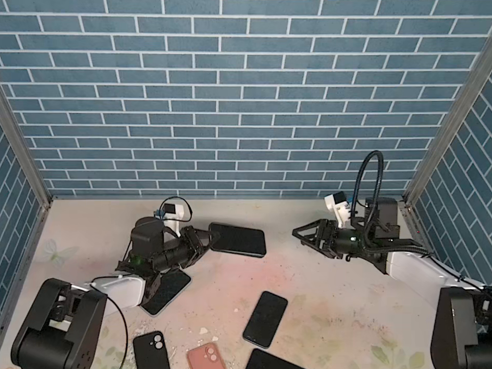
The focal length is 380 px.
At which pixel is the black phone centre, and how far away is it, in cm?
(260, 329), 94.2 cm
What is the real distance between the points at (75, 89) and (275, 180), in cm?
63.6
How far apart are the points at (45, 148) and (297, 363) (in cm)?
91.2
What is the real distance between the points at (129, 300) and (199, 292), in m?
0.364
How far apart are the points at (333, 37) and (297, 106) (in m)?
0.185
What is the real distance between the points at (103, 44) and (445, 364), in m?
0.921
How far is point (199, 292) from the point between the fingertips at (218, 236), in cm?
19.6
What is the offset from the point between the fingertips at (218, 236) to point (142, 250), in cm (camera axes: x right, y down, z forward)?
-15.2, 2.6, -15.8
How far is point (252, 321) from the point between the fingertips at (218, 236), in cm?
23.3
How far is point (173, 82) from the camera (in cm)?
96.9
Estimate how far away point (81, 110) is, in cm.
103.0
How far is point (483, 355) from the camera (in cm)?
49.9
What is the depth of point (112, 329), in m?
0.945
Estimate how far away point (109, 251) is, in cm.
110.2
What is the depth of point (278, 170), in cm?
118.5
